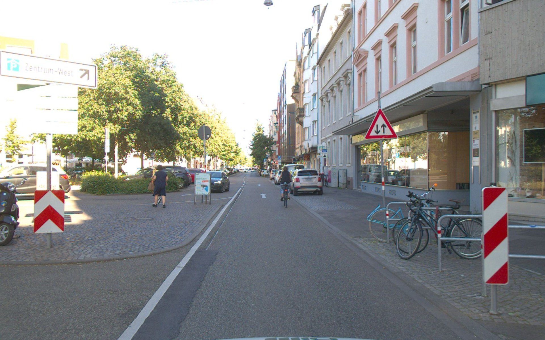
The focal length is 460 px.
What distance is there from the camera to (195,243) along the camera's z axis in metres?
9.54

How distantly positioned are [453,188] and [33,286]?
608 inches

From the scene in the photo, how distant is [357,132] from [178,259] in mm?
22478

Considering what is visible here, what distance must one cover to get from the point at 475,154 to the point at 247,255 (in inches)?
351

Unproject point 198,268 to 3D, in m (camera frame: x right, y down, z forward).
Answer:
(-1.22, 1.51, 7.16)

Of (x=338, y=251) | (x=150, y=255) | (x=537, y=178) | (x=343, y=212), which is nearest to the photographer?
(x=150, y=255)

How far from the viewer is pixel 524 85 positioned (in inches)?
477

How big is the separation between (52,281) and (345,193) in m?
23.6

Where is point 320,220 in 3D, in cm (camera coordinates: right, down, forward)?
(143, 164, 1497)

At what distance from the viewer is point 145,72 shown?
31.8 meters

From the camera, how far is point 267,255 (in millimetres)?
8338

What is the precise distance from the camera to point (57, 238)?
9947 mm

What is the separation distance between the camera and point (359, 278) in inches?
265

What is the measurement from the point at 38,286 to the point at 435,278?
5536 mm

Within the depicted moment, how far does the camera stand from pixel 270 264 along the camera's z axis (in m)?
7.59

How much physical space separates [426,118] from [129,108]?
20110mm

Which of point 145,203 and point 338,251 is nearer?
point 338,251

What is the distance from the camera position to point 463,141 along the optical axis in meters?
17.6

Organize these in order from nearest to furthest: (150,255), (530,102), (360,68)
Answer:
(150,255), (530,102), (360,68)

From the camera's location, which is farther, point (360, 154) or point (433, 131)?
point (360, 154)

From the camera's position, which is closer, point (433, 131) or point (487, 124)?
point (487, 124)

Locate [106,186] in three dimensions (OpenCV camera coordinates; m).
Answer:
(-9.44, 0.99, 25.38)

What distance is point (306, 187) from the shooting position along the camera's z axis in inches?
1079
